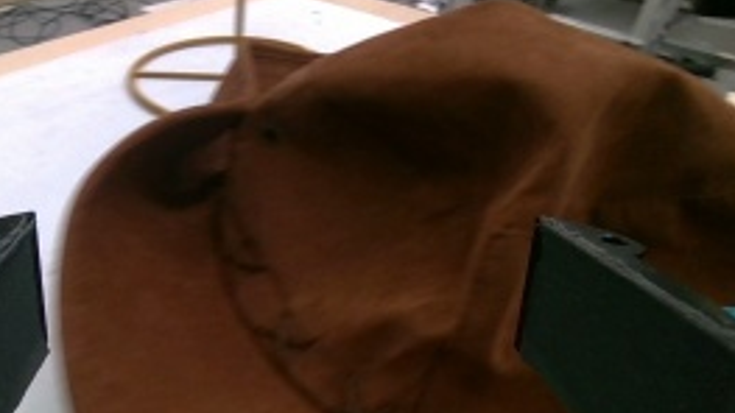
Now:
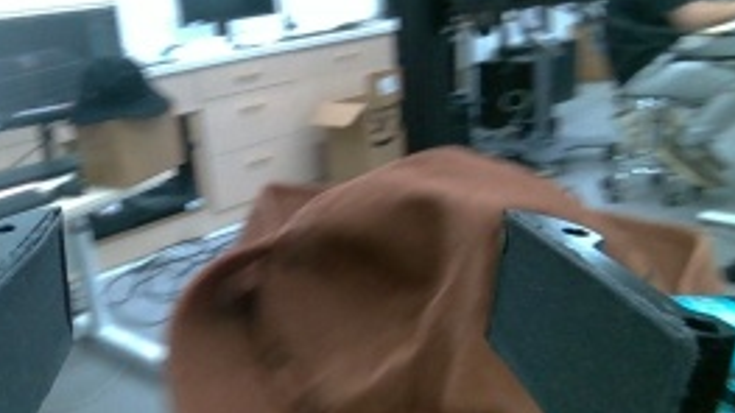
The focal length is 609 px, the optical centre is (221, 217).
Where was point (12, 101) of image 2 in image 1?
out of view
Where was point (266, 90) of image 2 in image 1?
out of view
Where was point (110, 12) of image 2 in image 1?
out of view
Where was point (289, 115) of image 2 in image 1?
out of view
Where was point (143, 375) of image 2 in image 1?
hidden
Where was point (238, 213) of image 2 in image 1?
out of view
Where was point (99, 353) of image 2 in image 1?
out of view
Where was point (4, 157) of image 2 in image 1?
out of view
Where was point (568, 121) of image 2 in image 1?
out of view
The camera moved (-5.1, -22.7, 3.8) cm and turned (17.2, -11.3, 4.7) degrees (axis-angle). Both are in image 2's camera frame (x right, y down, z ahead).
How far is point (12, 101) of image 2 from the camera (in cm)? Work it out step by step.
Match in image 1: out of view, so can't triangulate
Depth ≈ 180.3 cm
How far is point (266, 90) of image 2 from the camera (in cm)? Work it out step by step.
Match in image 1: out of view, so can't triangulate
Depth ≈ 321.4 cm
